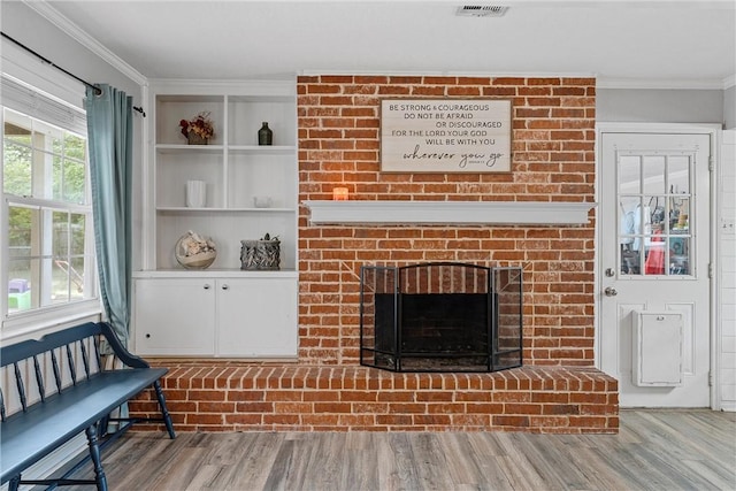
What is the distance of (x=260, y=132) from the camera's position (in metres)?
3.94

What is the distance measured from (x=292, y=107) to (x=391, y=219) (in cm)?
127

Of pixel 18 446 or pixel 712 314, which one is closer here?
pixel 18 446

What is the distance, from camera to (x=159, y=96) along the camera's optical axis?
3.94 metres

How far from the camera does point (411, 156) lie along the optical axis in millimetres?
3725

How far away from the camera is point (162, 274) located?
3.71m

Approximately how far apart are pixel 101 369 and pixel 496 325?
2.49 meters

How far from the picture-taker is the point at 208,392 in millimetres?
3424

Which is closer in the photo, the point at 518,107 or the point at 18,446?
the point at 18,446

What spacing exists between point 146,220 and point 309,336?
1.45 meters

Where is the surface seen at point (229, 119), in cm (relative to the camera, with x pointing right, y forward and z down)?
(-105, 411, -96)

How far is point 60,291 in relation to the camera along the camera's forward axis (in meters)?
3.09

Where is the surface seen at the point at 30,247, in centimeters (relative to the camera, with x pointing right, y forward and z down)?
(-177, 284, 1)

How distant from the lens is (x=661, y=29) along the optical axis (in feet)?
9.67

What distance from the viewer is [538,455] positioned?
3039 millimetres

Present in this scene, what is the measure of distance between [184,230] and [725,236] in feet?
13.0

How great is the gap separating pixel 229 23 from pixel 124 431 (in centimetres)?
235

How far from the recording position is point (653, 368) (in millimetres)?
3877

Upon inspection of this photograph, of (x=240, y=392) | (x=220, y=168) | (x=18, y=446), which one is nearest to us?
(x=18, y=446)

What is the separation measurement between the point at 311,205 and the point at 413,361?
1.26 m

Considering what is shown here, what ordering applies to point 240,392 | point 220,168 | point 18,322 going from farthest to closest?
1. point 220,168
2. point 240,392
3. point 18,322

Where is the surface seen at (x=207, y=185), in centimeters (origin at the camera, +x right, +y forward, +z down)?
(-122, 413, -46)
